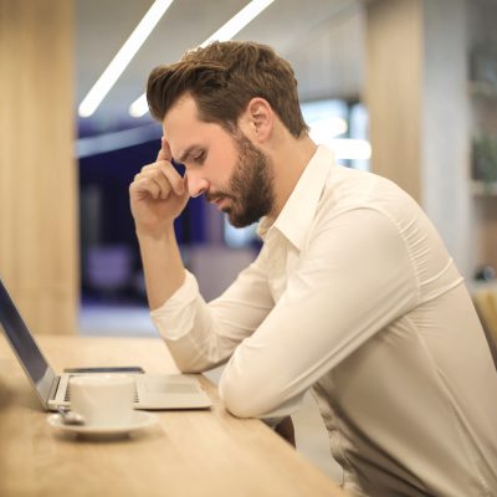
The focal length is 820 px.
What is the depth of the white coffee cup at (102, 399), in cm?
114.2
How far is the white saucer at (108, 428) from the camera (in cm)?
112.6
